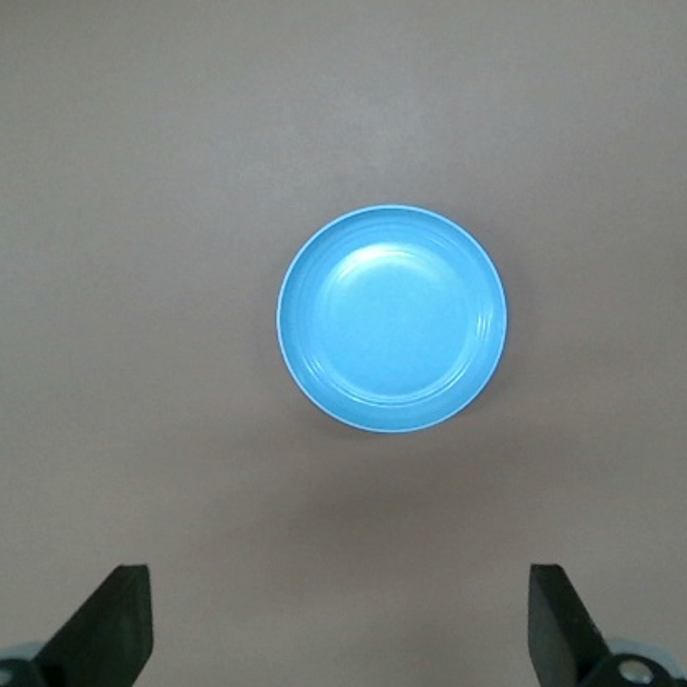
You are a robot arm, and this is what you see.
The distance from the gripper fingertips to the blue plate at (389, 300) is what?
About 0.414 m

